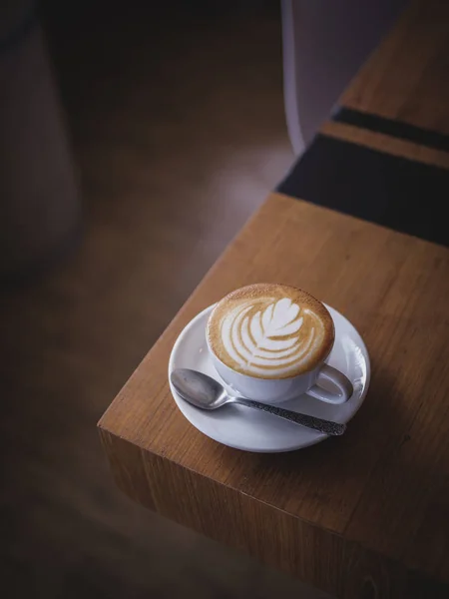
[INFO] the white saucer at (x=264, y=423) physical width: 5.5 inches
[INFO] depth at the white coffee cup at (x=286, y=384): 33.4 inches
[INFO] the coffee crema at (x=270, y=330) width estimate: 3.6 inches
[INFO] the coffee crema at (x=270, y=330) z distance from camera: 34.3 inches
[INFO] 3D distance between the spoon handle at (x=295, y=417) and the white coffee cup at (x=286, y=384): 1.2 inches
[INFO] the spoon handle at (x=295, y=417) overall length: 3.3 inches
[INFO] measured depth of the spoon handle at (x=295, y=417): 34.1 inches
